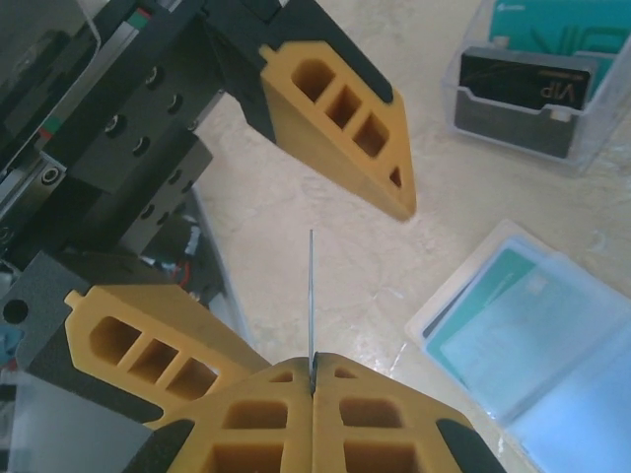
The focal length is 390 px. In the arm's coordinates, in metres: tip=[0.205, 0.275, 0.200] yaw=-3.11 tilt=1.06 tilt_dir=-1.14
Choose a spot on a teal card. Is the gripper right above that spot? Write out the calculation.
Teal card: pixel (503, 316)
Going straight down, the gripper lands at: (494, 407)
Error right in the image ~ 0.016 m
Error up in the image ~ 0.052 m
Image right, in the arm's axes = (cos(yaw), sin(yaw)) = (cos(-3.11), sin(-3.11)) = (-1.000, -0.032)
Image up, in the arm's axes = (-sin(yaw), cos(yaw)) = (0.032, -1.000)
Move = error right * image right + error up * image up = 0.016 * (-1.000, -0.032) + 0.052 * (0.032, -1.000) = (-0.014, -0.053) m
New position = tip + move = (0.205, 0.275) + (-0.014, -0.053) = (0.191, 0.222) m
Distance to move = sqrt((-0.014)**2 + (-0.053)**2) = 0.055 m
Lined up (within 0.02 m)? 0.055 >= 0.02, so no
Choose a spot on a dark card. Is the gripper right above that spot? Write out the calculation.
Dark card: pixel (532, 74)
Going straight down, the gripper lands at: (494, 407)
Error right in the image ~ 0.070 m
Error up in the image ~ 0.189 m
Image right, in the arm's axes = (cos(yaw), sin(yaw)) = (cos(-3.11), sin(-3.11)) = (-1.000, -0.032)
Image up, in the arm's axes = (-sin(yaw), cos(yaw)) = (0.032, -1.000)
Move = error right * image right + error up * image up = 0.070 * (-1.000, -0.032) + 0.189 * (0.032, -1.000) = (-0.064, -0.191) m
New position = tip + move = (0.205, 0.275) + (-0.064, -0.191) = (0.141, 0.084) m
Distance to move = sqrt((-0.064)**2 + (-0.191)**2) = 0.201 m
Lined up (within 0.02 m)? 0.201 >= 0.02, so no
